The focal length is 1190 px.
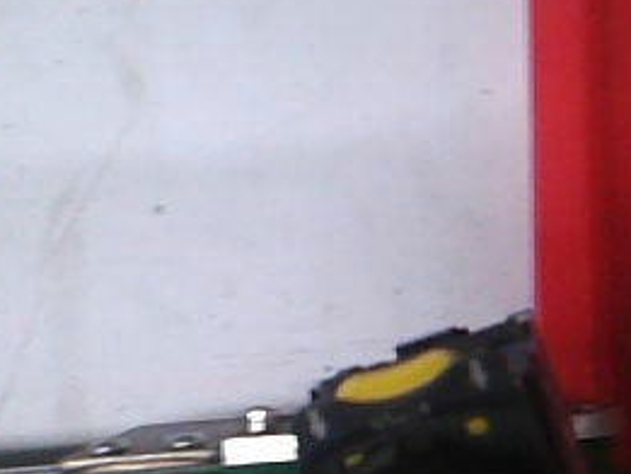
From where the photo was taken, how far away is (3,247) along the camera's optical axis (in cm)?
31.3

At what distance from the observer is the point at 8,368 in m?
0.31

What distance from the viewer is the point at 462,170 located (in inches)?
11.99

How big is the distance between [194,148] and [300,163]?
2.8 cm

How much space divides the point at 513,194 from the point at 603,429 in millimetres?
88

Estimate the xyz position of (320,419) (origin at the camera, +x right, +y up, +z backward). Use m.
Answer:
(0.001, -0.018, -0.117)

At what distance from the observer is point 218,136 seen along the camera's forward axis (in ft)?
1.02

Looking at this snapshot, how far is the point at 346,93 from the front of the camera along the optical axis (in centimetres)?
30.9

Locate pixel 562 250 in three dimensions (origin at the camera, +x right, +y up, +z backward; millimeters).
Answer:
(56, -3, -269)

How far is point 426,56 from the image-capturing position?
0.31 metres

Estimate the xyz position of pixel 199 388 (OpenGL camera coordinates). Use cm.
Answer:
(-2.9, -3.8, -30.6)

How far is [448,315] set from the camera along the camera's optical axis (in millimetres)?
302

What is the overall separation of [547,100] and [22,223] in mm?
137

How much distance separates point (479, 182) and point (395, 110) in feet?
0.10

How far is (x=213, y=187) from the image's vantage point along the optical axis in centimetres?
31.0

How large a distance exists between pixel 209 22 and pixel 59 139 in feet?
0.16

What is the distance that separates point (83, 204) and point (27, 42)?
45 mm

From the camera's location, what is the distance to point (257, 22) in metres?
0.31
